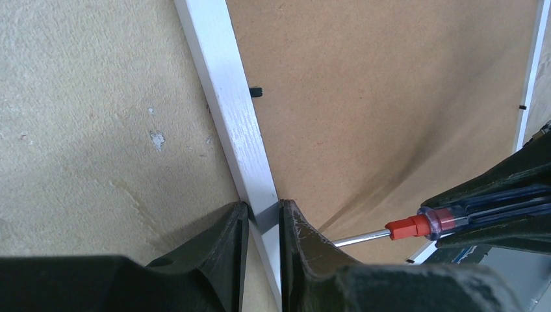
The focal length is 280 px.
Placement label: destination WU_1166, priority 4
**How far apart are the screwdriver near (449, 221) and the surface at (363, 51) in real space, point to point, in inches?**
~4.4in.

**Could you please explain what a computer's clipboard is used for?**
It temporarily holds copied or cut data so that it can be pasted elsewhere.

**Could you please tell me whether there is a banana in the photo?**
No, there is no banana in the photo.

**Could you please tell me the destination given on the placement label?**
The destination on the label is WU_1166.

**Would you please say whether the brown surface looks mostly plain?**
Yes, mostly plain

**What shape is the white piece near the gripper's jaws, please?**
A long, straight, narrow strip

